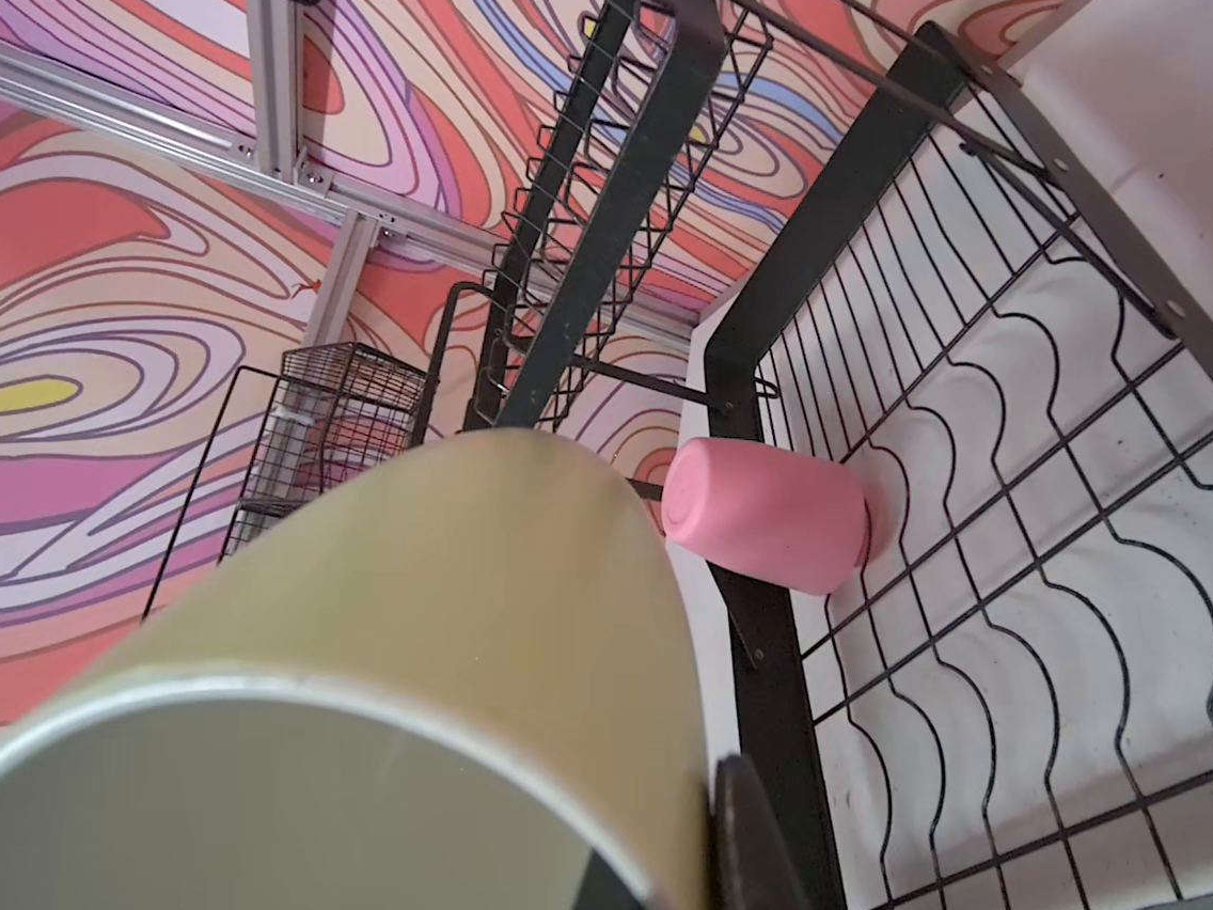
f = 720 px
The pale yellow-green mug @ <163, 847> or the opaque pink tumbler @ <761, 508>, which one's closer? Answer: The pale yellow-green mug
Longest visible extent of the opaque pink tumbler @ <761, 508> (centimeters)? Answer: 12.1 cm
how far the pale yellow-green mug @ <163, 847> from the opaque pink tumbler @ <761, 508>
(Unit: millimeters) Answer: 324 mm
